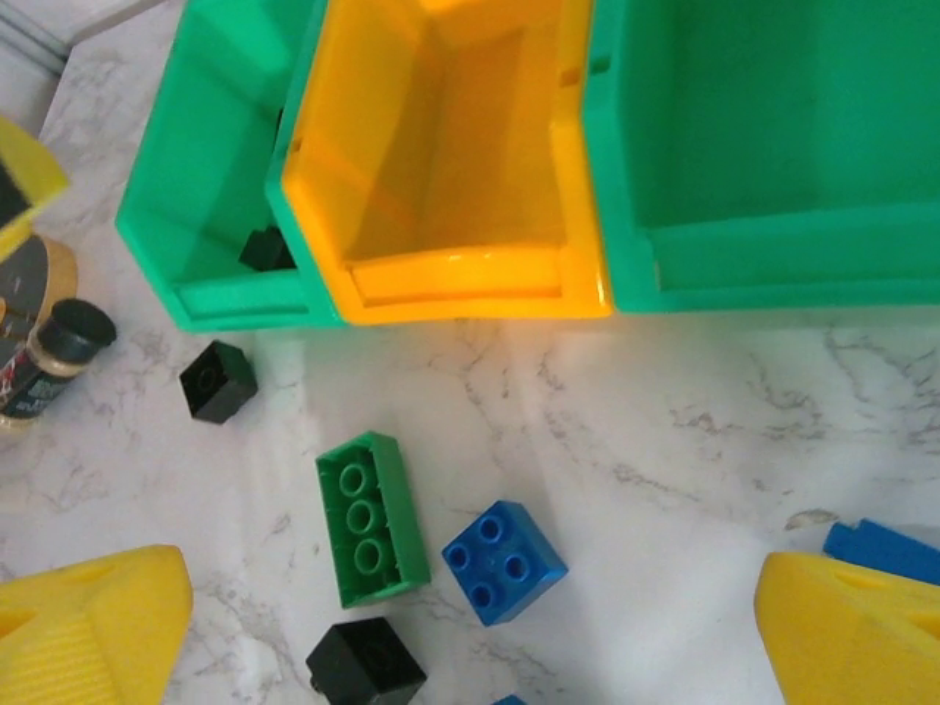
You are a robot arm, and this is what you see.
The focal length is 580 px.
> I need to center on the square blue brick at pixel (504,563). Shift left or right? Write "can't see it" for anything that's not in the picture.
In this image, the square blue brick at pixel (504,563) sits on the gripper's right.
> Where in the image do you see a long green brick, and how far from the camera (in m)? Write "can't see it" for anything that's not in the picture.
(372,519), 0.229 m
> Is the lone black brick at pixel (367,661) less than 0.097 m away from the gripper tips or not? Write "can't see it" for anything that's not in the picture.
No
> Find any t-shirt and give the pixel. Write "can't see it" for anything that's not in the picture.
can't see it
